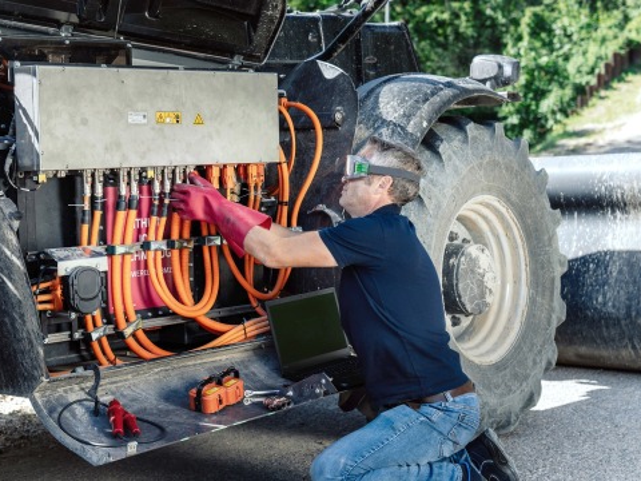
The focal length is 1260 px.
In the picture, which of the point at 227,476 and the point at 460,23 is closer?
the point at 227,476

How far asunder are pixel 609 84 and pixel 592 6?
1393 millimetres

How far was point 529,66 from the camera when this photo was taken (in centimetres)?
2023

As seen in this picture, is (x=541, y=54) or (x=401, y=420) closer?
(x=401, y=420)

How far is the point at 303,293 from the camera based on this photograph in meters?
5.11

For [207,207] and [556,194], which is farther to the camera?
[556,194]

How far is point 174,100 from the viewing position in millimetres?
4423

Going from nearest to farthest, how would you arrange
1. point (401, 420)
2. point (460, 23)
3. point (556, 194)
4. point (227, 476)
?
point (401, 420) < point (227, 476) < point (556, 194) < point (460, 23)

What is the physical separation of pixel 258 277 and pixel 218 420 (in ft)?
3.01

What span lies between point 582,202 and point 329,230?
302cm

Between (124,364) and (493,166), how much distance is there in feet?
7.11

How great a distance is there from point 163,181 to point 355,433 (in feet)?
3.74

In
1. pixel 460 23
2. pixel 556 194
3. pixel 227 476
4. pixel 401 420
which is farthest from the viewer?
pixel 460 23

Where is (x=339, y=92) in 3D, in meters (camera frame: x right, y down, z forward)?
(0.08, -0.61, 5.19)

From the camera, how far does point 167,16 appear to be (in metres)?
5.17

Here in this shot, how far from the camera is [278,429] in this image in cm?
596

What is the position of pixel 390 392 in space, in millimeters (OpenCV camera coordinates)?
(250, 540, 4510)

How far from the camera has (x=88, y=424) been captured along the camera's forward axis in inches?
160

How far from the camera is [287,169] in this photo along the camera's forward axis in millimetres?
5116

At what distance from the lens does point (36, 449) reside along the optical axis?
18.5ft

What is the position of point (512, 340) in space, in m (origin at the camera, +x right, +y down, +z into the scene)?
(0.89, 0.46, 5.93)

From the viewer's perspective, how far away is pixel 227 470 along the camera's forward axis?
17.3 ft

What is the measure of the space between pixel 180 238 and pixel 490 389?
1.75 metres
